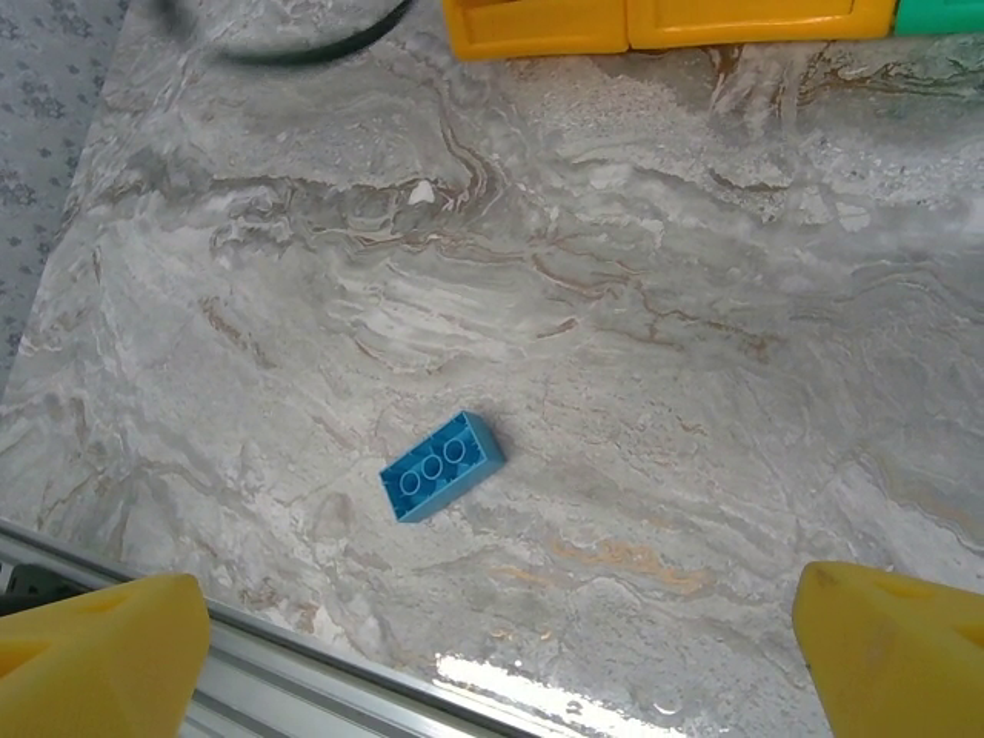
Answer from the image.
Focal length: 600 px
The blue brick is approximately 3.5 cm in width.
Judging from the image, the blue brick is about 6.8 cm long.
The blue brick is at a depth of 32.9 cm.
